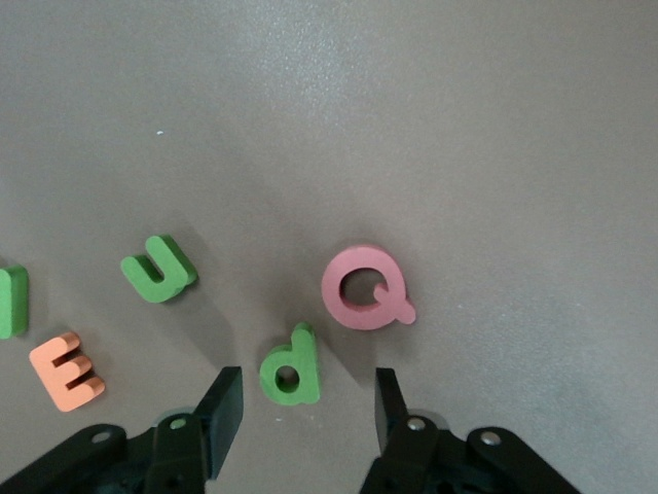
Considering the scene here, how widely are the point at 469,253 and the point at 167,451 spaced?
121 millimetres

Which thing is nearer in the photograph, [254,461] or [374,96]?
[374,96]

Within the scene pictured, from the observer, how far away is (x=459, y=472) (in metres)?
0.103

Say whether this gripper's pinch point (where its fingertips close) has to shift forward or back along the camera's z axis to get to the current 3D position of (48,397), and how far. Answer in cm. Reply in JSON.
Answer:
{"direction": "forward", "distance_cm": 2.1}

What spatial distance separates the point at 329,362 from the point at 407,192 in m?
0.077

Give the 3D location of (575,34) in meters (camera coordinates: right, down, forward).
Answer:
(0.086, -0.077, 0.140)

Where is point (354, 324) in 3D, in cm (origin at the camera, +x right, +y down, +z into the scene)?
(0.9, 2.9, 15.6)

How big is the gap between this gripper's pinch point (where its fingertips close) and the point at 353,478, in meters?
0.044

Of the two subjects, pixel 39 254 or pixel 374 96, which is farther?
pixel 39 254

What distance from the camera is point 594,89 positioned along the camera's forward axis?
0.466ft

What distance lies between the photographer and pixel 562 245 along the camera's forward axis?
151 mm

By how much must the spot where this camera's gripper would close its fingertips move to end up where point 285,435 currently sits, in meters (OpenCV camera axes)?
(-0.010, 0.019, 0.011)

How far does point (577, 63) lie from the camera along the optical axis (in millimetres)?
141

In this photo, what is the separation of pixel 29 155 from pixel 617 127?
0.769 feet

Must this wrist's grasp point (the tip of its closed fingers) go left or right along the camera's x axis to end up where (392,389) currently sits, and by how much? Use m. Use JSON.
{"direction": "right", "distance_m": 0.031}

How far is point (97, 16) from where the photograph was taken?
0.516ft

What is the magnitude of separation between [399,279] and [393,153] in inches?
1.89

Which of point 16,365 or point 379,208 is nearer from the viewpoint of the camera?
point 379,208

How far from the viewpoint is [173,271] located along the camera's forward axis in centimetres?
16.1

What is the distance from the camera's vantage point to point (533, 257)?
0.153m

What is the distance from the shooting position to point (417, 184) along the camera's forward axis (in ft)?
0.504

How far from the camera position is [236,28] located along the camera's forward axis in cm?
15.2

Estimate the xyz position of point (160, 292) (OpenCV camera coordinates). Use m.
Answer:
(-0.070, 0.017, 0.163)

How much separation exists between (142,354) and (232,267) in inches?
2.35

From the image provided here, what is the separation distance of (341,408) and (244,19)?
0.162 meters
